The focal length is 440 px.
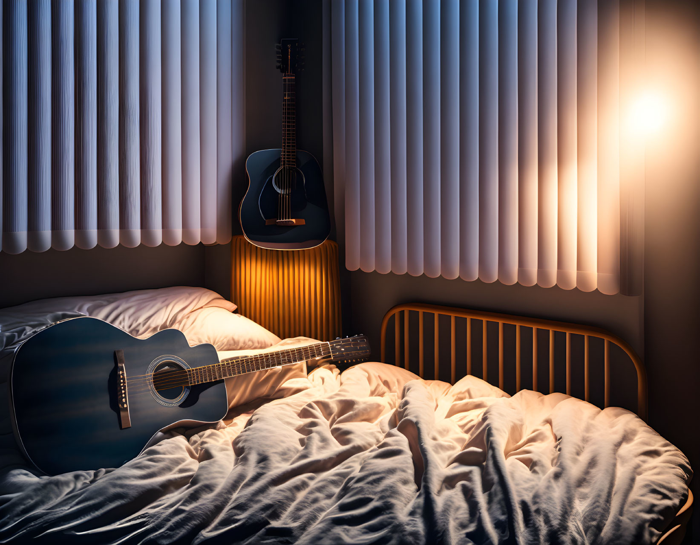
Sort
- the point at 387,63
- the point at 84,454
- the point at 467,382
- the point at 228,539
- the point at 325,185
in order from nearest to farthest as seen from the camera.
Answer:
1. the point at 228,539
2. the point at 84,454
3. the point at 467,382
4. the point at 387,63
5. the point at 325,185

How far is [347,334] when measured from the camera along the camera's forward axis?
2299 millimetres

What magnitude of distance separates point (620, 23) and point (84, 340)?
6.19 ft

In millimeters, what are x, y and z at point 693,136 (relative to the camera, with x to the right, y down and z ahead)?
(1027, -407, 1320)

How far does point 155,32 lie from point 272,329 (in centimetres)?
141

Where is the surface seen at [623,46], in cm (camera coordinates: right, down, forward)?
(83, -69, 135)

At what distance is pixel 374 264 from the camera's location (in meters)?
2.02

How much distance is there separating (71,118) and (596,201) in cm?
196

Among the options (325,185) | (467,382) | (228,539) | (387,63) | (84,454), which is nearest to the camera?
(228,539)

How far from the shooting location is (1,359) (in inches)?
54.1

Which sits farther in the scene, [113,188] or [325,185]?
[325,185]

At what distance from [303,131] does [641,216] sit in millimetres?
1600

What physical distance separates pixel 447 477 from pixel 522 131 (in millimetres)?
1176

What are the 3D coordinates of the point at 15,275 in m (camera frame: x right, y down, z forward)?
(-1.42, 0.01, 1.87)

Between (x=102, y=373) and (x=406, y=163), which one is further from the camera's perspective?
(x=406, y=163)

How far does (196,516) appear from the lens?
0.93m

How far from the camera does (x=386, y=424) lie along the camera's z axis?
1332 mm

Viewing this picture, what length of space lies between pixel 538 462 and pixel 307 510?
0.57 meters

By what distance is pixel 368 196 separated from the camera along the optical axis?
1.99 m

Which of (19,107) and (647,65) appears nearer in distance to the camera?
(647,65)

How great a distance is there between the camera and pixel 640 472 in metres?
1.06

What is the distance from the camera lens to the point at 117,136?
6.02ft

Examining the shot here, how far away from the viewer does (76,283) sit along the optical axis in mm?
2037
